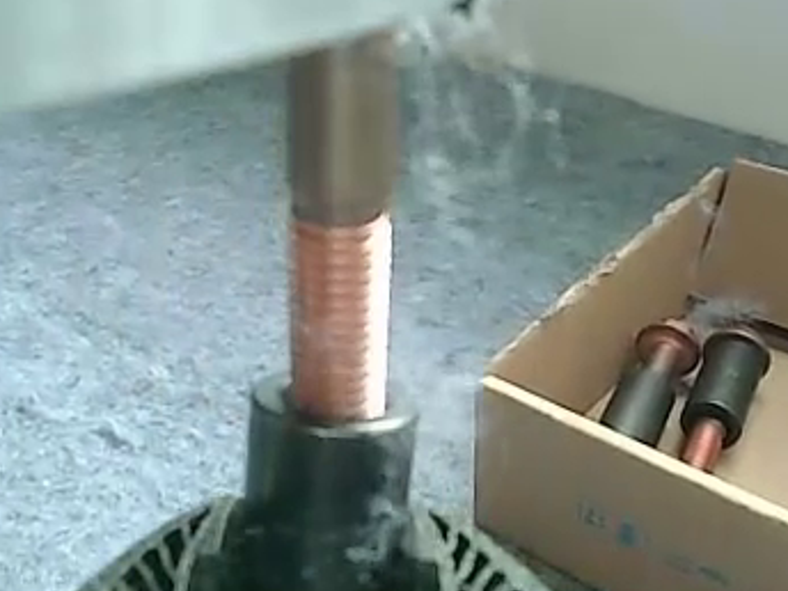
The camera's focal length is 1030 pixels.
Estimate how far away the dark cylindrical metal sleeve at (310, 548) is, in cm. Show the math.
Real size ≈ 1.9 cm
Edges: (229, 540), (402, 558)
Size in pixels = √((402 - 229)² + (558 - 540)²) = 174 px
Distance = focal length · real size / size in pixels = 1030 · 1.9 / 174 = 11.2 cm
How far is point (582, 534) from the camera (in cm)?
26.0
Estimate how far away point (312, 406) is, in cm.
10.6
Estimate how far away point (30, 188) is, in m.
0.47
